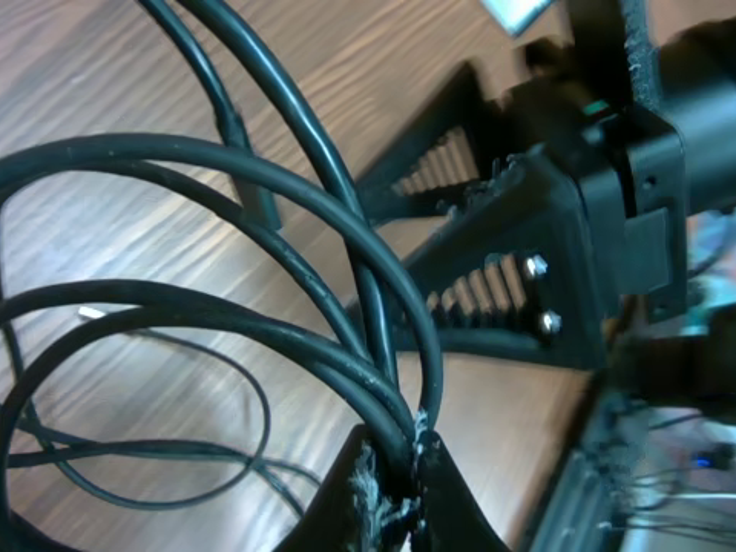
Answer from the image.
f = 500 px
Compared with the spot at pixel (140, 515), is the spot at pixel (233, 322) closer to the camera? (yes/no) -> yes
please estimate depth for the spot at pixel (262, 365)
Give it in millimeters. Just the number. -> 333
Is the camera more than 300 millimetres away from the spot at pixel (626, 264)? (yes/no) -> no
